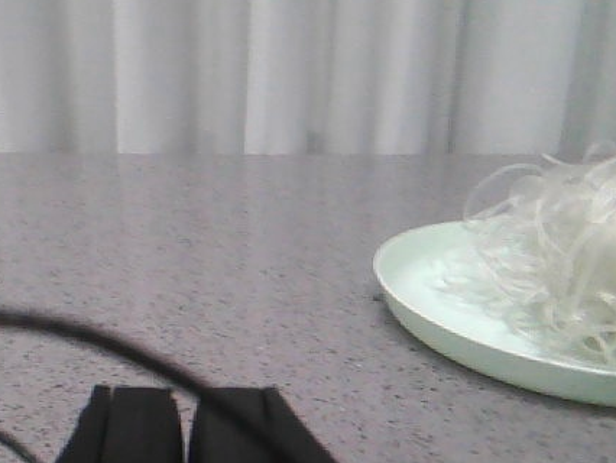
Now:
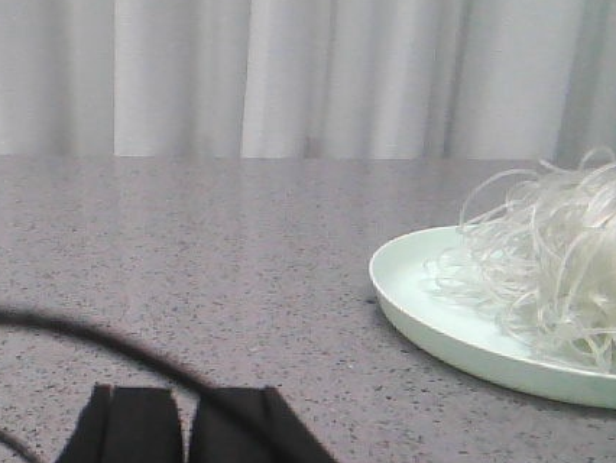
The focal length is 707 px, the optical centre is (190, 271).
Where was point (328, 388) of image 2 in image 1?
[337, 386]
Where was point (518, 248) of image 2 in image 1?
[523, 244]
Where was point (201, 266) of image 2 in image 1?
[207, 264]
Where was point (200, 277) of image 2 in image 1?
[206, 275]
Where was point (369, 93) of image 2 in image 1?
[372, 89]
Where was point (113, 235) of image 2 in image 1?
[118, 233]
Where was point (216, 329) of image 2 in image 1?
[223, 327]
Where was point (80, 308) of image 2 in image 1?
[86, 307]
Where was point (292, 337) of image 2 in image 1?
[300, 335]
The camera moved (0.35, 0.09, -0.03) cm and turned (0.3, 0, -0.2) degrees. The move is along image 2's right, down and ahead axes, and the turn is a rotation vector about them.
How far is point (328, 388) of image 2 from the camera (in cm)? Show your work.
In image 1: (337, 386)
Lens distortion: small
With the camera's turn undone = (337, 386) rotated by (-0.3, 0, 0.2) degrees = (337, 390)
Shift in x = 337 − 328 = 9 px, too small to triangulate
Depth ≈ 30.1 cm
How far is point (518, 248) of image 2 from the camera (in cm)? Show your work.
In image 1: (523, 244)
Lens distortion: small
With the camera's turn undone = (523, 244) rotated by (-0.3, 0, 0.2) degrees = (523, 249)
Shift in x = 523 − 518 = 5 px, too small to triangulate
Depth ≈ 35.6 cm
